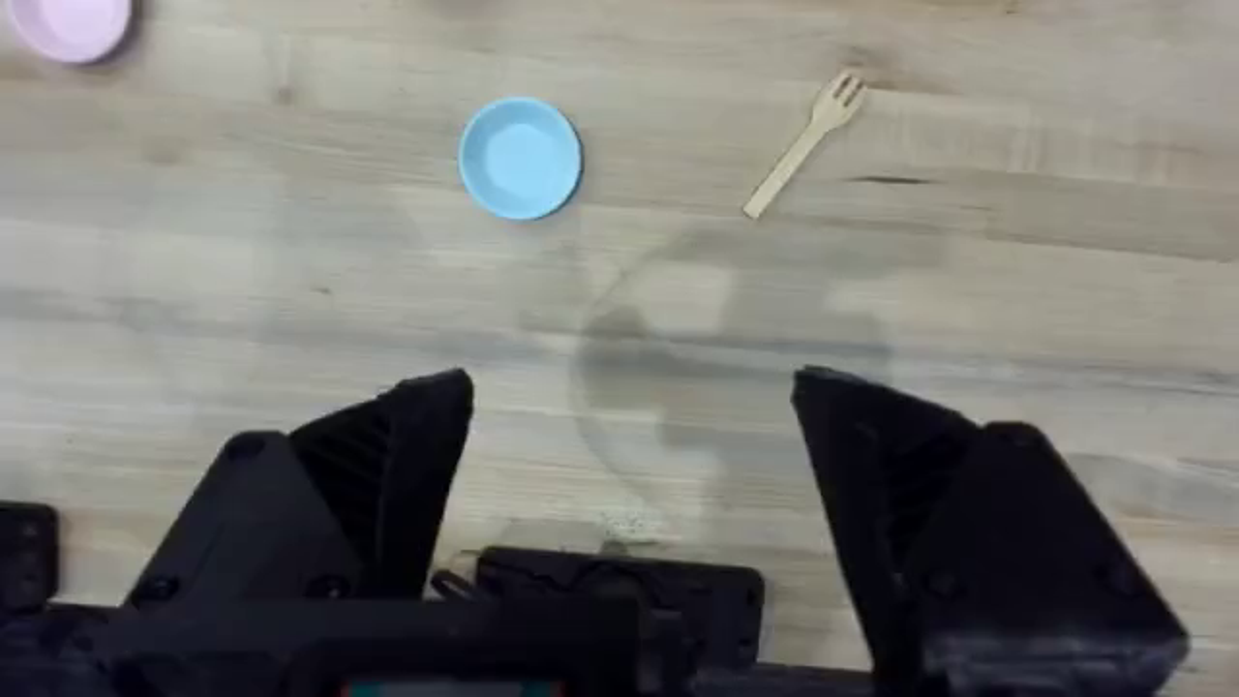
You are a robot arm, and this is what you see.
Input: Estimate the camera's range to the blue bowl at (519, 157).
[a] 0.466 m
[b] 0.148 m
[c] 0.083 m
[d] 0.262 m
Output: [a]
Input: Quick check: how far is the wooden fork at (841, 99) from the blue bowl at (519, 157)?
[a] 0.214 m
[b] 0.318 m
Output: [a]
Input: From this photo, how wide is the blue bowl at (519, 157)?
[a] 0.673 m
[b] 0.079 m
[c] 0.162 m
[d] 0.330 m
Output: [b]
